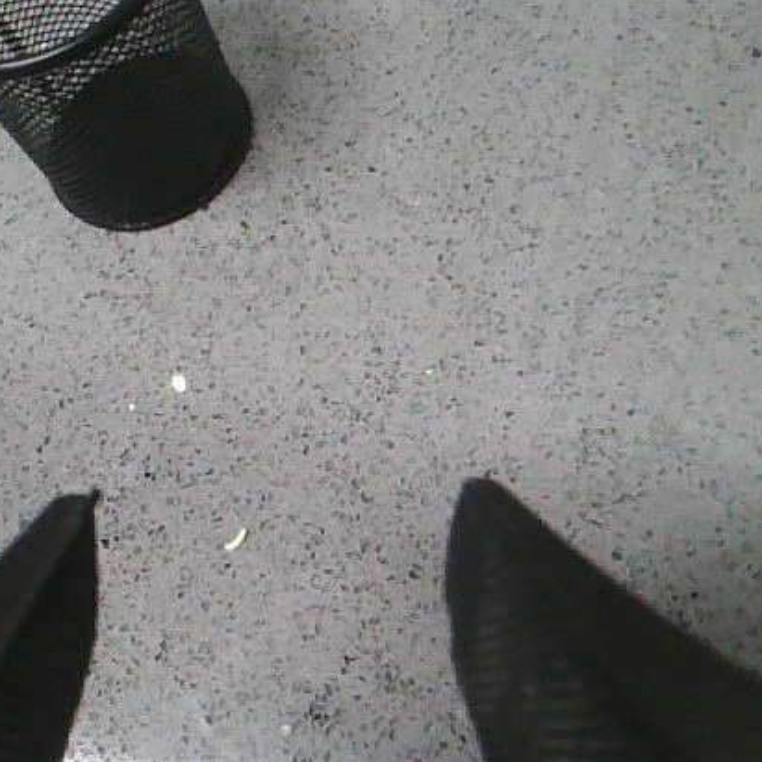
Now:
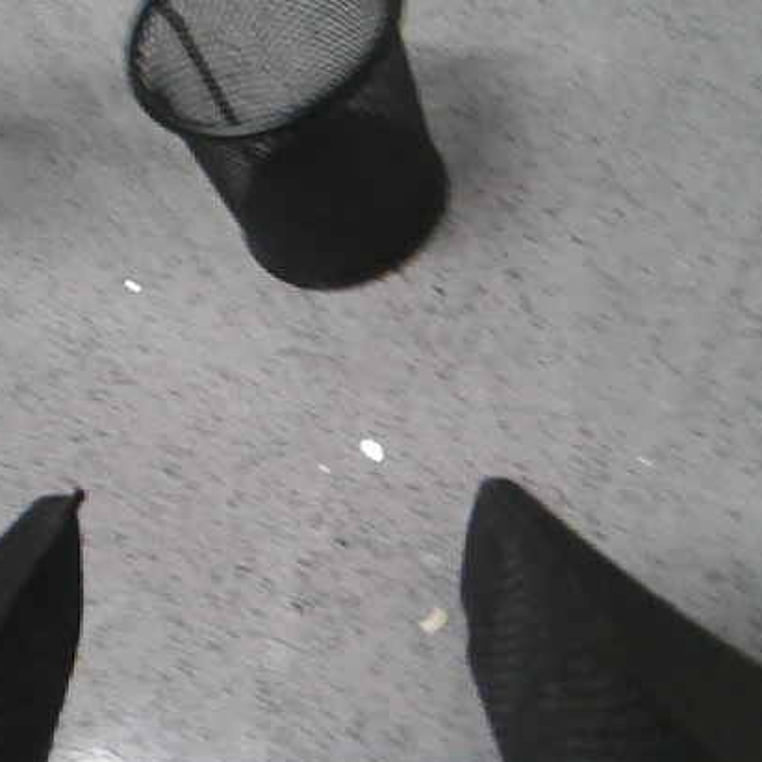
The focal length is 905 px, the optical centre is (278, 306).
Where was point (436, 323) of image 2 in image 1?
[240, 256]
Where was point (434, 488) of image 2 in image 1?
[237, 415]
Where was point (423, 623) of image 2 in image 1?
[227, 545]
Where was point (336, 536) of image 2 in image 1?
[144, 470]
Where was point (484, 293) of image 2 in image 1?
[286, 225]
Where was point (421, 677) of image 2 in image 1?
[225, 598]
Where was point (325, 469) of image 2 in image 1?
[132, 407]
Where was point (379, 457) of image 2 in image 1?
[185, 390]
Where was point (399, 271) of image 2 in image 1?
[205, 208]
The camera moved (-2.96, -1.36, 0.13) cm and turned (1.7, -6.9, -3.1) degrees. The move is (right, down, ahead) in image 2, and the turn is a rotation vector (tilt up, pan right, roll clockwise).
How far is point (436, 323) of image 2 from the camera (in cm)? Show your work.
Match in image 1: (240, 256)
Lens distortion: small
Without the rotation = (240, 256) rotated by (-1.7, 6.9, 3.1) degrees = (351, 284)
Disparity in x = 351 - 436 = -85 px
Pixels from centre = 351 - 278 = 73 px
Depth = (focal length * move right - pixels from centre * move ahead) / disparity = (905 * (-2.96) - 73 * 0.13) / (-85) = (-2678.8 - 9.49) / (-85) = -2688.29 / (-85) = 31.6 cm
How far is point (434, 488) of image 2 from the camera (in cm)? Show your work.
Match in image 1: (237, 415)
Lens distortion: small
Without the rotation = (237, 415) rotated by (-1.7, 6.9, 3.1) degrees = (340, 443)
Disparity in x = 340 - 434 = -94 px
Pixels from centre = 340 - 278 = 62 px
Depth = (focal length * move right - pixels from centre * move ahead) / disparity = (905 * (-2.96) - 62 * 0.13) / (-94) = (-2678.8 - 8.06) / (-94) = -2686.86 / (-94) = 28.6 cm
